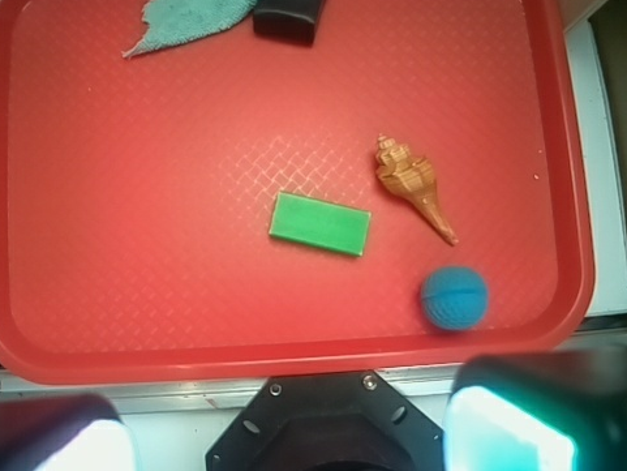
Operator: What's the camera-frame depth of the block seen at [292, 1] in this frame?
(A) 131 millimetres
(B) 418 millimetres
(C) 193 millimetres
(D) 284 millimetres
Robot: (D) 284 millimetres
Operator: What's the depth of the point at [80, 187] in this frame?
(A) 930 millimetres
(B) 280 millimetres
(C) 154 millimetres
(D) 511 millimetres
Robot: (B) 280 millimetres
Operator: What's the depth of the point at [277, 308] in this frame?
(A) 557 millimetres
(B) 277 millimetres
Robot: (B) 277 millimetres
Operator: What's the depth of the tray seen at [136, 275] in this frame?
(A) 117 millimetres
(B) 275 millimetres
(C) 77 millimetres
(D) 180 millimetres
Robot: (B) 275 millimetres
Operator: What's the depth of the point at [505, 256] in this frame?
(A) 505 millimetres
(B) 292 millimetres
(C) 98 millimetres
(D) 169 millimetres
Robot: (B) 292 millimetres
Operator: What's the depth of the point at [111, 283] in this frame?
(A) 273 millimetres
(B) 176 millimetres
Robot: (A) 273 millimetres
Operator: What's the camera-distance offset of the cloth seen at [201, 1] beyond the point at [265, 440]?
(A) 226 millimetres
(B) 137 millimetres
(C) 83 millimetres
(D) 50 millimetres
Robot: (D) 50 millimetres
